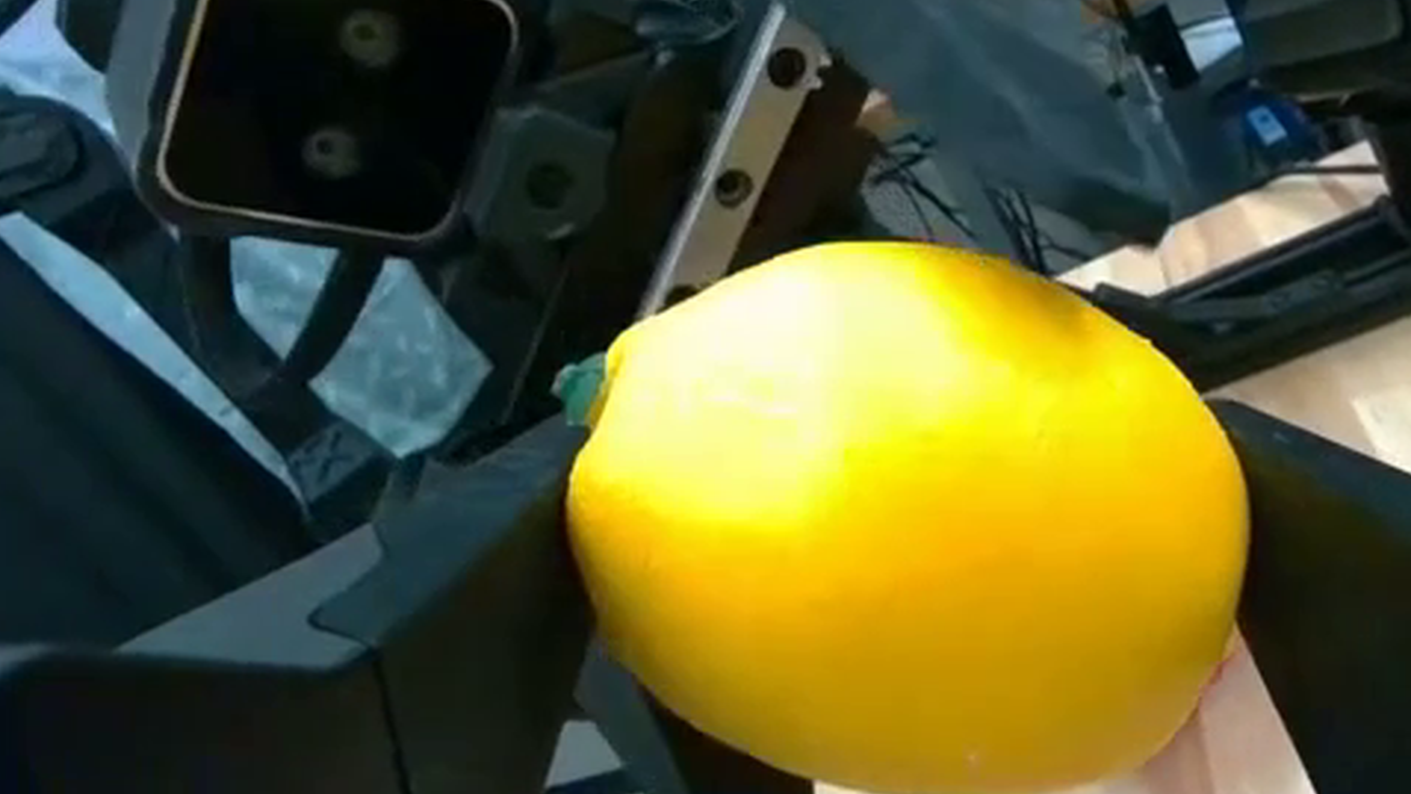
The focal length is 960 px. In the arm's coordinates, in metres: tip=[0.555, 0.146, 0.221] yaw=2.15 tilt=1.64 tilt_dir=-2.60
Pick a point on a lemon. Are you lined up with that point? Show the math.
Lemon: pixel (907, 488)
Where the gripper would land if lowered straight down: below the picture
Gap right in the picture ≈ 0.002 m
Gap up in the picture ≈ -0.035 m (as if seen from straight overhead; perspective puts the point's pixel above the landing spot)
Picture right, in the arm's axes = (cos(yaw), sin(yaw)) = (cos(2.15), sin(2.15)) = (-0.547, 0.837)
Picture up, in the arm's axes = (-sin(yaw), cos(yaw)) = (-0.837, -0.547)
Move = gap right * picture right + gap up * picture up = 0.002 * (-0.547, 0.837) + (-0.035) * (-0.837, -0.547) = (0.028, 0.021) m
New position = tip + move = (0.555, 0.146) + (0.028, 0.021) = (0.583, 0.167) m
Length of the move = sqrt(0.028^2 + 0.021^2) = 0.035 m
Lined up (within 0.02 m)? 0.035 >= 0.02, so no
